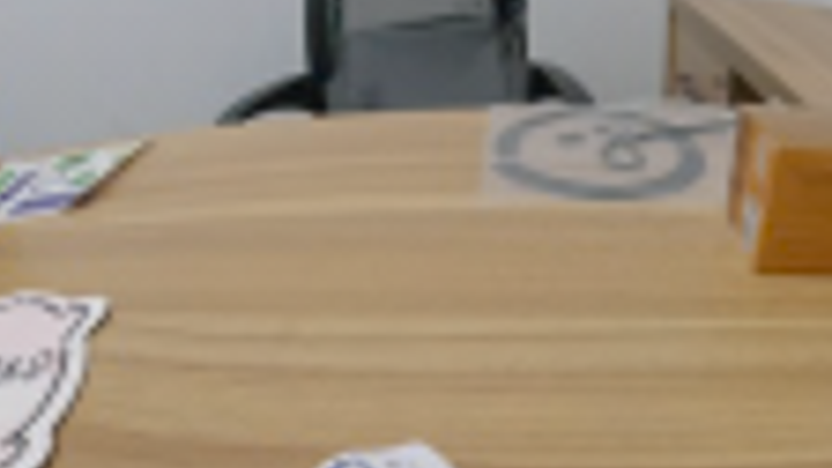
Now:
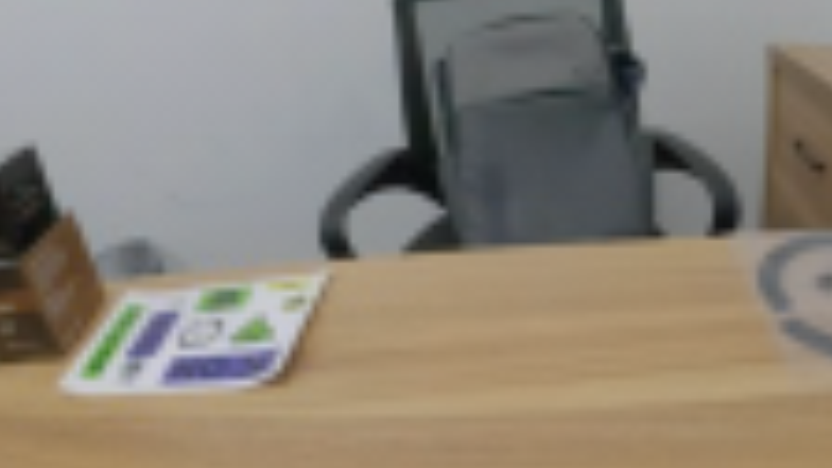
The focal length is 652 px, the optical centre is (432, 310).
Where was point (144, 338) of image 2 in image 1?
[10, 188]
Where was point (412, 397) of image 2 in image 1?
[164, 210]
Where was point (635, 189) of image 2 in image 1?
hidden
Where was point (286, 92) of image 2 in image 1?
[222, 28]
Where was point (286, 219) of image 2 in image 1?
hidden
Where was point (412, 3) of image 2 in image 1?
out of view
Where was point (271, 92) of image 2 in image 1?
[208, 28]
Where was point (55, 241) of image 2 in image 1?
out of view
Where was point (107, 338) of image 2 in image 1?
out of view
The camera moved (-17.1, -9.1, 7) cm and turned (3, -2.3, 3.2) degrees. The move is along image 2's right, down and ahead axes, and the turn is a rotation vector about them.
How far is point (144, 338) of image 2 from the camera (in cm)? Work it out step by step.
In image 1: (10, 188)
Lens distortion: too large to triangulate
Depth ≈ 49.4 cm
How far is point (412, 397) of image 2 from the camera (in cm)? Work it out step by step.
In image 1: (164, 210)
Lens distortion: too large to triangulate
Depth ≈ 38.9 cm
